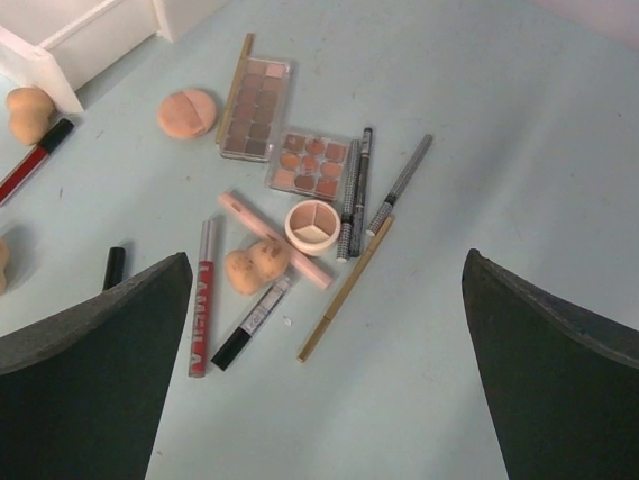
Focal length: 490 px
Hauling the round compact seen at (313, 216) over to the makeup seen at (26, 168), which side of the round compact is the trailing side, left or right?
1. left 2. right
2. right

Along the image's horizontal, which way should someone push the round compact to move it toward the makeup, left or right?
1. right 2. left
2. left

